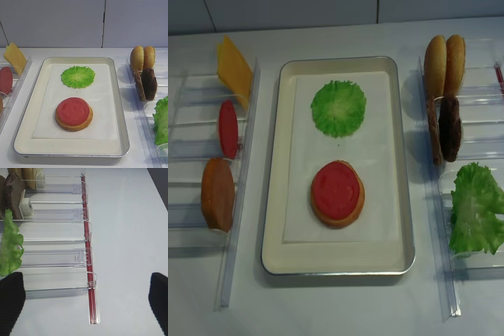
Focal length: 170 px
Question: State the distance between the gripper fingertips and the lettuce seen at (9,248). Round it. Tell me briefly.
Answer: It measures 18 cm.

